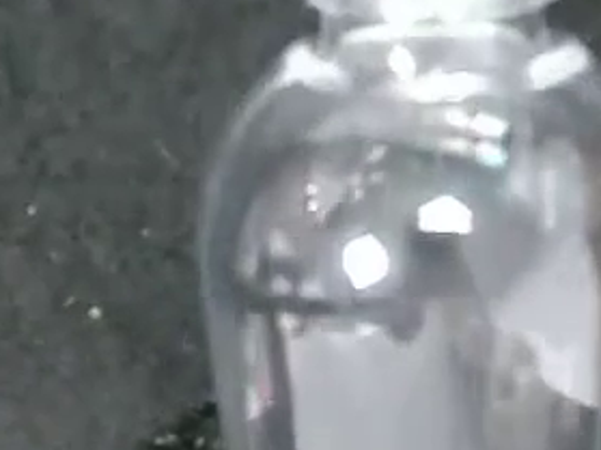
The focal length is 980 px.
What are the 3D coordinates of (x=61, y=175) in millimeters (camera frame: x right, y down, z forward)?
(-26, -5, 108)

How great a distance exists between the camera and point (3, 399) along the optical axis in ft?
0.394

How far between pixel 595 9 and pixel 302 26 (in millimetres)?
28

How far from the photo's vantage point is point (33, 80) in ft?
0.343

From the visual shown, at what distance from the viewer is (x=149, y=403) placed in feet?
0.391

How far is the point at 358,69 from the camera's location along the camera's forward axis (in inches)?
3.76

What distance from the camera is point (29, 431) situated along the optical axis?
12.2cm

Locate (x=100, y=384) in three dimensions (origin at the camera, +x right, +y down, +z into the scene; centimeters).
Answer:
(-2.4, 1.9, 11.8)

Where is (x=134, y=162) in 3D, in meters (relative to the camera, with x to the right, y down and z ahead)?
(-0.018, -0.007, 0.107)

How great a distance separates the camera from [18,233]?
11.1 cm

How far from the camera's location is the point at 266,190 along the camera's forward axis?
3.89 inches

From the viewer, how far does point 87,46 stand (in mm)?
103

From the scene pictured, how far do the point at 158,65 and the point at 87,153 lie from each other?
13 millimetres

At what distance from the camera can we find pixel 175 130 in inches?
4.14
